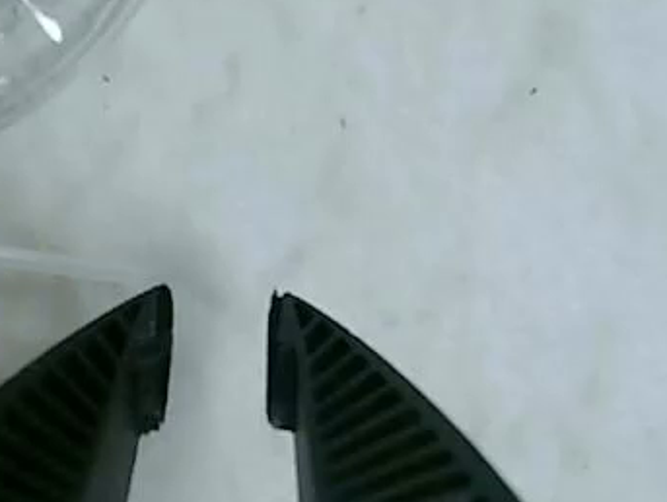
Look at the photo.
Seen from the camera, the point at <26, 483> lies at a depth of 9.1 centimetres.
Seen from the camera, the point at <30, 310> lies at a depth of 14.8 centimetres.
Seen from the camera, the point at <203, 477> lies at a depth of 17.1 centimetres.
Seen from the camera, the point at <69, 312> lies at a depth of 15.1 centimetres.
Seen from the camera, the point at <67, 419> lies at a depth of 10.1 centimetres.
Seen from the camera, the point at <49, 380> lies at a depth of 10.8 centimetres.
